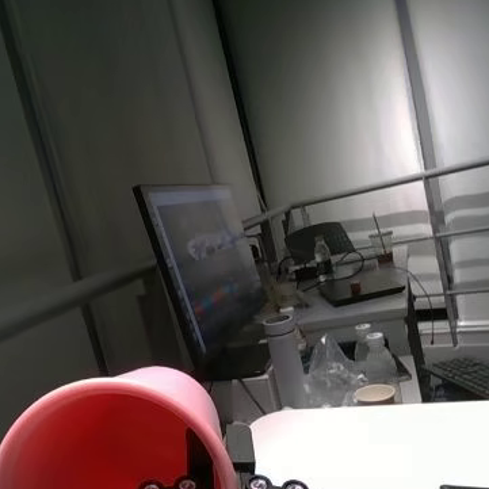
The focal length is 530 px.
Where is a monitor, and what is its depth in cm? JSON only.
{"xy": [202, 278], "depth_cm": 112.8}
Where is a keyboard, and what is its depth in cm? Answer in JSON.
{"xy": [480, 371], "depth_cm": 118.8}
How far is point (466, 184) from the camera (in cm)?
278.0
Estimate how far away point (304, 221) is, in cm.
325.4
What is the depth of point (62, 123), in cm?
139.9
